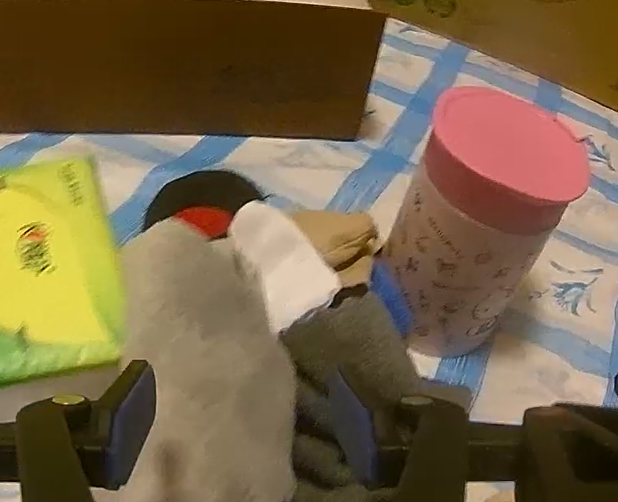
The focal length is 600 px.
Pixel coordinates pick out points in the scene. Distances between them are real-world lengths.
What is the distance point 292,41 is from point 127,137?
15.0 cm

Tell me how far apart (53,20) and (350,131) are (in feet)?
0.83

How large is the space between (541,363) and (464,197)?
0.487 ft

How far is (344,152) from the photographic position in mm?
484

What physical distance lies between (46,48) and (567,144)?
1.150ft

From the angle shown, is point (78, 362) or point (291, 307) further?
point (291, 307)

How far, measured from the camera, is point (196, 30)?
398mm

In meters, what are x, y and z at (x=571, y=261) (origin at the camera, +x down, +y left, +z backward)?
(0.009, -0.204, -0.435)

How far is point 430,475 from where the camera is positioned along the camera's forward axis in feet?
0.26

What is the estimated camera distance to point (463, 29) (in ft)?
2.20

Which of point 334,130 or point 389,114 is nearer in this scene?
point 334,130

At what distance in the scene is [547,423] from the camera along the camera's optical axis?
93mm

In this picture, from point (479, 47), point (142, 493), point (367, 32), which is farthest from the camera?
point (479, 47)

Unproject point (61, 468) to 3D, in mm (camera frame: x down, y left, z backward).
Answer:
(31, 34, -75)

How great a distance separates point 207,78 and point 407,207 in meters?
0.20

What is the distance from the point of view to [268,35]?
0.41 m

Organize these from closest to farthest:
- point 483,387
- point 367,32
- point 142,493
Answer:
1. point 142,493
2. point 483,387
3. point 367,32

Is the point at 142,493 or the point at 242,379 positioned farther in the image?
the point at 242,379

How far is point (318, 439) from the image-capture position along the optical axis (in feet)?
0.88

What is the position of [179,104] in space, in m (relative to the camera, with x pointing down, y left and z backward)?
(-0.113, 0.098, -0.443)

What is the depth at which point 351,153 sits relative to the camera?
48.5cm

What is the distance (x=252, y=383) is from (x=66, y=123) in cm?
30.6

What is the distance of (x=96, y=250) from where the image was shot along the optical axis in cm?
26.0
